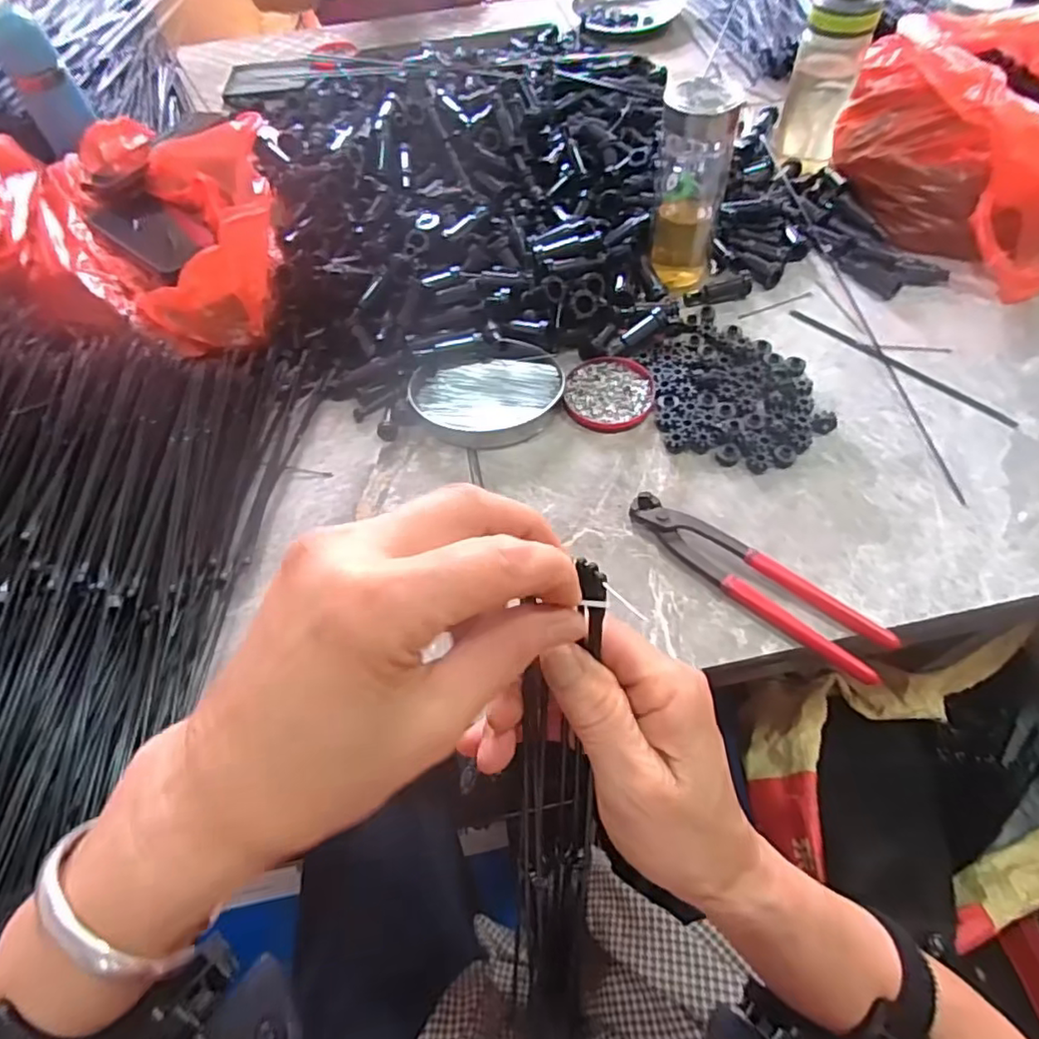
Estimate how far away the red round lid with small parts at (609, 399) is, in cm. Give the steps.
Opposite edges: (562, 395), (654, 395)
Physical span ≈ 8.4 cm
Apparent span = 654 - 562 = 92 px
Focal length ≈ 610 px
Depth = focal length · physical span / apparent span = 610 · 8.4 / 92 = 55.7 cm
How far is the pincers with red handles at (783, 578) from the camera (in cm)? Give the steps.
Opposite edges: (638, 493), (892, 650)
Physical span ≈ 22.1 cm
Apparent span = √((892 - 638)² + (650 - 493)²) = 299 px
Depth = focal length · physical span / apparent span = 610 · 22.1 / 299 = 45.1 cm
